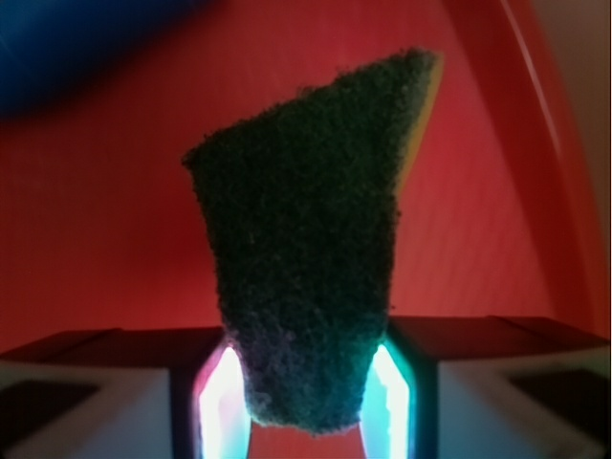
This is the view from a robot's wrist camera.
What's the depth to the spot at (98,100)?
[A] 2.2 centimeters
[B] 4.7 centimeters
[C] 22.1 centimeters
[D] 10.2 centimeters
D

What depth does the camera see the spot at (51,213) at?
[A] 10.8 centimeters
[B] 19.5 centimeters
A

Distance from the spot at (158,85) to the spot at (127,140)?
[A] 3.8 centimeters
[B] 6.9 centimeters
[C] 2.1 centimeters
C

